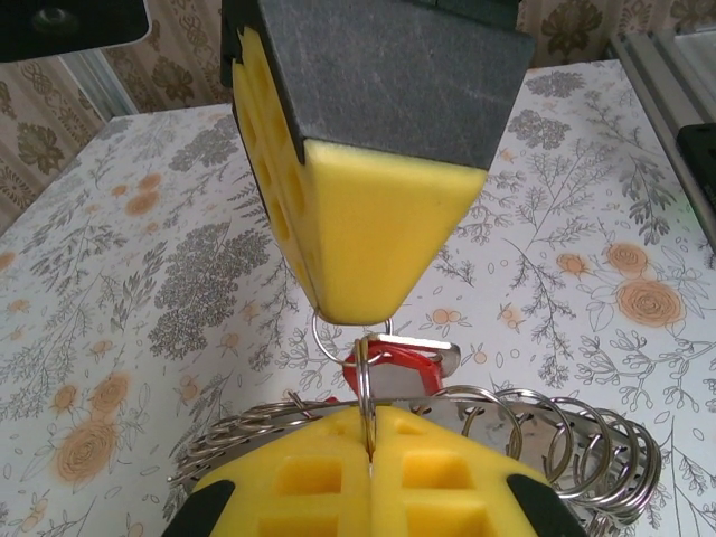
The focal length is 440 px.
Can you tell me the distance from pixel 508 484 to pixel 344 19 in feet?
0.258

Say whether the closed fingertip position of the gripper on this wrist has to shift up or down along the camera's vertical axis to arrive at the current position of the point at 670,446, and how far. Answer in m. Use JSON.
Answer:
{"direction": "down", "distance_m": 0.062}

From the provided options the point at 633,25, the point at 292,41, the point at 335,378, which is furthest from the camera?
the point at 633,25

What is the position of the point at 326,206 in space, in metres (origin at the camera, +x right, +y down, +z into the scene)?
(-0.006, -0.011, 0.076)

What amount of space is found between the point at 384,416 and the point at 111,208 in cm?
51.9

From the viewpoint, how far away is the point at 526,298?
313 mm

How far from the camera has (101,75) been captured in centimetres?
66.5

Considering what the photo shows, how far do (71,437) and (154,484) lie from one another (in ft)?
0.284

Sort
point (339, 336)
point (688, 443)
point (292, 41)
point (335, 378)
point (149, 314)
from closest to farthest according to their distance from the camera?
point (292, 41), point (688, 443), point (335, 378), point (339, 336), point (149, 314)

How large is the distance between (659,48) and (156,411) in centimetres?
62.6

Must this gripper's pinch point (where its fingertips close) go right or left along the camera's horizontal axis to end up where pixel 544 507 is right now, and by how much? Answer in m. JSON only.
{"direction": "right", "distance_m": 0.022}

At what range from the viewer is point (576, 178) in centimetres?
38.3

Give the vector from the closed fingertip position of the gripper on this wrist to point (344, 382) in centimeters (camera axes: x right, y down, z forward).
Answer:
(-1.4, 4.3, 20.4)

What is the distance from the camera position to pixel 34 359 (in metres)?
0.368

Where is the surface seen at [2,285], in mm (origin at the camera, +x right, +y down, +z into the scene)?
(-371, 17, 445)

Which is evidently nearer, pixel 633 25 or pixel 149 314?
pixel 149 314

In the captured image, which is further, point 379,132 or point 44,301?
point 44,301

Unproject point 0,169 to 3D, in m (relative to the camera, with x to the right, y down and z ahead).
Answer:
(-0.458, -0.126, 0.547)

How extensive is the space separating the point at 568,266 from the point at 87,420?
37.4cm

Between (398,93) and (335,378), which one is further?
(335,378)

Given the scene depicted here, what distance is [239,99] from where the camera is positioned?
0.106m

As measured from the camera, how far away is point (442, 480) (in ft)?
0.238

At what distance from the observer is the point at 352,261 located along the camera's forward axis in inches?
3.31

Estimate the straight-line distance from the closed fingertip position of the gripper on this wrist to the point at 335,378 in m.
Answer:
0.213

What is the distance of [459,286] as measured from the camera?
0.332 metres

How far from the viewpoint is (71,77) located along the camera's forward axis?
64.6 centimetres
